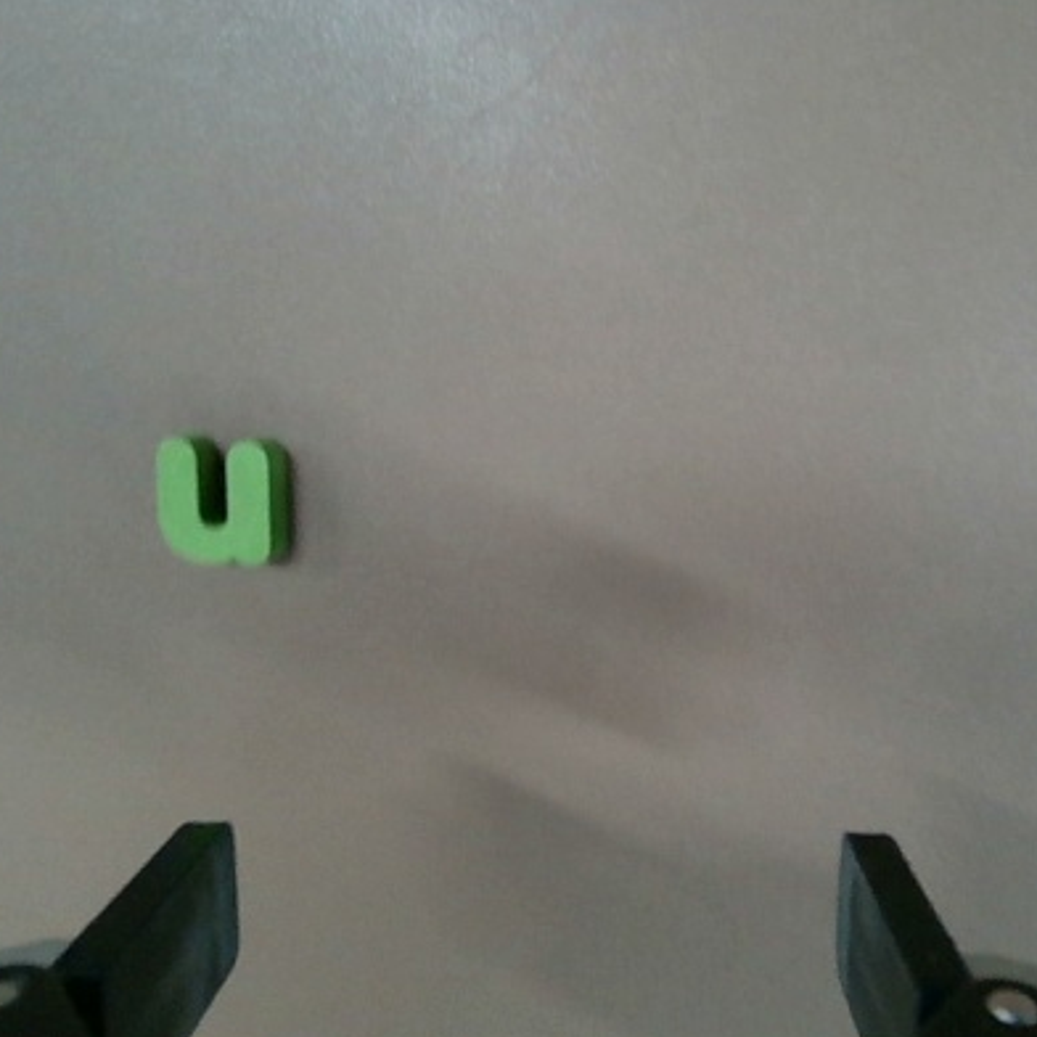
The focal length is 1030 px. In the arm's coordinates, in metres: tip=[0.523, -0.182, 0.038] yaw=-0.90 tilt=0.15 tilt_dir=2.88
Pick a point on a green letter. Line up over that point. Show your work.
Green letter: at (220, 506)
Going straight down, the gripper lands at: (576, 769)
Error right in the picture ≈ -0.069 m
Error up in the picture ≈ 0.053 m
Picture right, in the arm's axes = (cos(yaw), sin(yaw)) = (cos(-0.90), sin(-0.90)) = (0.622, -0.783)
Picture up, in the arm's axes = (-sin(yaw), cos(yaw)) = (0.783, 0.622)
Move = error right × picture right + error up × picture up = -0.069 × (0.622, -0.783) + 0.053 × (0.783, 0.622) = (-0.001, 0.087) m
New position = tip + move = (0.523, -0.182) + (-0.001, 0.087) = (0.522, -0.095) m
Length of the move = √((-0.001)² + 0.087²) = 0.087 m
Lined up before the move (within 0.02 m)? 0.087 ≥ 0.02, so no
